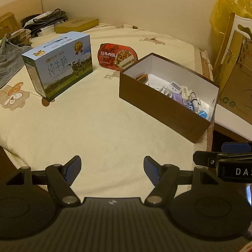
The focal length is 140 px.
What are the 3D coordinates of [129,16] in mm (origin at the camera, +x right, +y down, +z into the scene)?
(64, -1006, 1059)

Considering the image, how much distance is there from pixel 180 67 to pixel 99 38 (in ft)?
2.362

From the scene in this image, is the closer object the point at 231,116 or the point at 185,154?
the point at 185,154

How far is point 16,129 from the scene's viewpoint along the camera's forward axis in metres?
0.436

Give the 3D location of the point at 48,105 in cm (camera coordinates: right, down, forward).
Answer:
(-30.7, -8.2, 51.6)

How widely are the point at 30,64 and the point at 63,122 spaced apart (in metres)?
0.253

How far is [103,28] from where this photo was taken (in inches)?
42.26

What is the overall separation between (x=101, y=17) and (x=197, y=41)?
0.949 meters

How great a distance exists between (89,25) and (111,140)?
1.200 m

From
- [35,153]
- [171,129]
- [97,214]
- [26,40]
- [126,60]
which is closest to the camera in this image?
[97,214]

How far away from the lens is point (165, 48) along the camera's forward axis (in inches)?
35.58

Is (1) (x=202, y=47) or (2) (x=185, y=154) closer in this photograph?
(2) (x=185, y=154)

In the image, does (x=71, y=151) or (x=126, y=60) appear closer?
(x=71, y=151)

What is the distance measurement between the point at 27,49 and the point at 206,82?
1174 mm

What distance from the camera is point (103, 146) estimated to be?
17.07 inches

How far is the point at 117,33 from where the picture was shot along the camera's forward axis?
1.009m

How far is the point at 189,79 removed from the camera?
565 mm

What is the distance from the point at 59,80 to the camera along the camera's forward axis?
51.5 cm

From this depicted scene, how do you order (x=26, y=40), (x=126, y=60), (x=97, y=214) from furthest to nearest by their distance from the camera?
(x=26, y=40) → (x=126, y=60) → (x=97, y=214)

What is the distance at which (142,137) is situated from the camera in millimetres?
464

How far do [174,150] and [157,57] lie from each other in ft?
1.351

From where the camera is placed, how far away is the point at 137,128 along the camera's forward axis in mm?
482

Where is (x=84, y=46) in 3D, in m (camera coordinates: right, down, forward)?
(-0.168, -0.335, 0.527)
